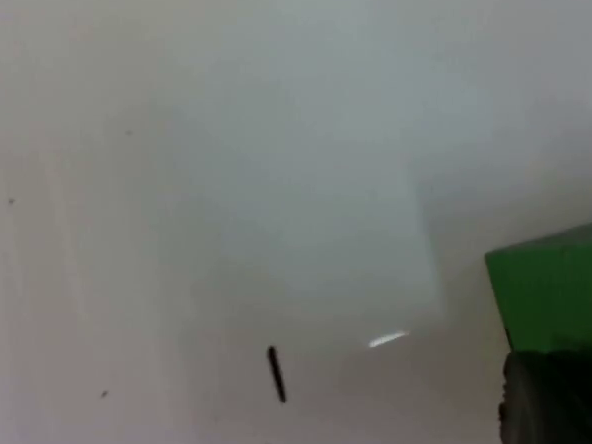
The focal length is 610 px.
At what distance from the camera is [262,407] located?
0.458 ft

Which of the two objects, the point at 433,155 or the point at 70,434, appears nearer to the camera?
the point at 70,434

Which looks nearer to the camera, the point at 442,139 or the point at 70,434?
the point at 70,434

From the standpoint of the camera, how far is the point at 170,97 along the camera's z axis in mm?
146

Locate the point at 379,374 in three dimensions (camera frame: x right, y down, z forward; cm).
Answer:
(2.0, 3.6, 14.5)

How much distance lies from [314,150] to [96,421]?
0.258 ft

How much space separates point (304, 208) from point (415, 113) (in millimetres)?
38

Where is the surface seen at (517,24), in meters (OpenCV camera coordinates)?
(0.058, -0.052, 0.162)

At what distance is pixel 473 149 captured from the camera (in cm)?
15.6

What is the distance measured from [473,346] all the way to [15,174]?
0.372 feet

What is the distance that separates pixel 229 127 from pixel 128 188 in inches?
1.08

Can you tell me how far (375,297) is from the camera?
147mm

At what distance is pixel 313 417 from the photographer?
0.463 feet

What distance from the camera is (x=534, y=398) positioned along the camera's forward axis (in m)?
0.10

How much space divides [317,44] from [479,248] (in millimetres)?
65

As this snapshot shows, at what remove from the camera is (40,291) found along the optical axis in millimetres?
136

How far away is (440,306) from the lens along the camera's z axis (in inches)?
5.87

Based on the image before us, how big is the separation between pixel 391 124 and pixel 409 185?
16mm

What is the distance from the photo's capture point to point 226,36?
0.491 feet

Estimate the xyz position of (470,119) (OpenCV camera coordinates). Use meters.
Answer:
(0.044, -0.026, 0.157)
